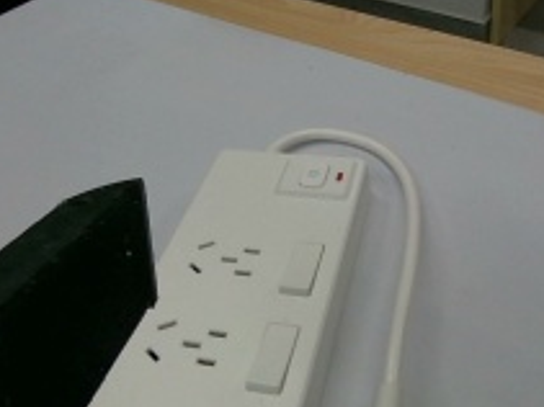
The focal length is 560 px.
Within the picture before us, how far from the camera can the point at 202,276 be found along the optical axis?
0.866ft

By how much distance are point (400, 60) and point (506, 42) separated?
1.198 meters

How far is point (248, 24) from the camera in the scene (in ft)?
1.716

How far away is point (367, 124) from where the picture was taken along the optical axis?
35.7cm

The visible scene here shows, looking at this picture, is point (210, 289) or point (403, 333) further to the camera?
point (210, 289)

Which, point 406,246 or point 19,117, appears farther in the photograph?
point 19,117

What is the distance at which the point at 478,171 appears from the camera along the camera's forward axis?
31.0cm

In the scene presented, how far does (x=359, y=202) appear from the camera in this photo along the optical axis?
0.282 m

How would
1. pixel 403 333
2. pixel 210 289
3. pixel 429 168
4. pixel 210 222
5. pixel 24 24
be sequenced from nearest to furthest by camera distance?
pixel 403 333 < pixel 210 289 < pixel 210 222 < pixel 429 168 < pixel 24 24

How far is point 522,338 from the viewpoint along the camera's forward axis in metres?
0.235

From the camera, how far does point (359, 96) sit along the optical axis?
38.1 cm

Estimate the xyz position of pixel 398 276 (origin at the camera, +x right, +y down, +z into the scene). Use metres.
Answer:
(0.062, 0.036, 0.271)

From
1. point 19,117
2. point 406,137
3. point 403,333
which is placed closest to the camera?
point 403,333

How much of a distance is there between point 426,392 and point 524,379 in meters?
0.041

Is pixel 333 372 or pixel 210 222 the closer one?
pixel 333 372

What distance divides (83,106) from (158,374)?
26.0 cm

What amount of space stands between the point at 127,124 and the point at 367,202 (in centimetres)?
19.2

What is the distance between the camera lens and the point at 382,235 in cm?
29.1

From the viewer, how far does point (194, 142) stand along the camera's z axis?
377 mm

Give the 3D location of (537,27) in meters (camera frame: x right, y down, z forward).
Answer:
(0.759, -0.505, 1.479)

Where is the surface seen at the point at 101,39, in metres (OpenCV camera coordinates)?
(-0.146, -0.144, 0.506)

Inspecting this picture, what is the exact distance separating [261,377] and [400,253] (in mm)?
99

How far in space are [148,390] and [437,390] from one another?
11.5 centimetres
